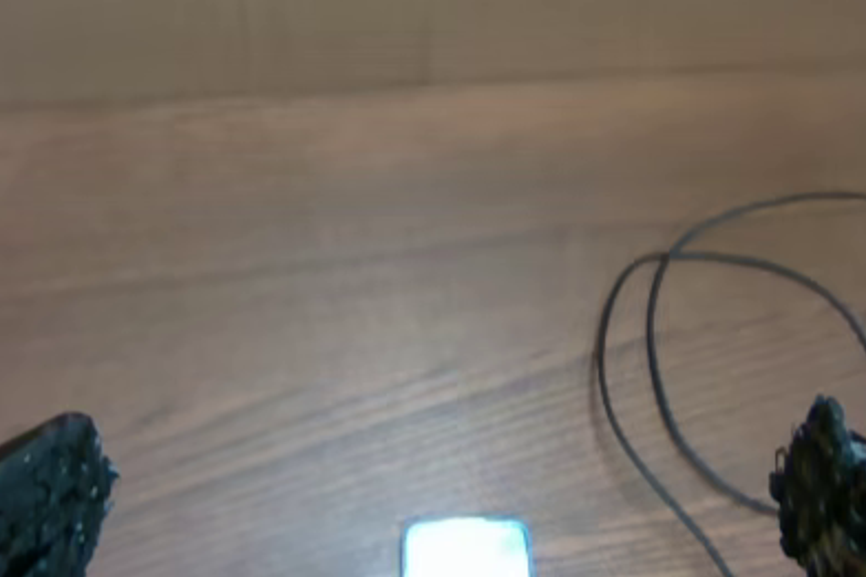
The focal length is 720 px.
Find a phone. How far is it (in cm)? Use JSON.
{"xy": [465, 555], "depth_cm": 42.1}
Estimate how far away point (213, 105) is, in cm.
58.7
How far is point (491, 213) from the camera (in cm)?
57.2
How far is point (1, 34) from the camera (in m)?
0.505
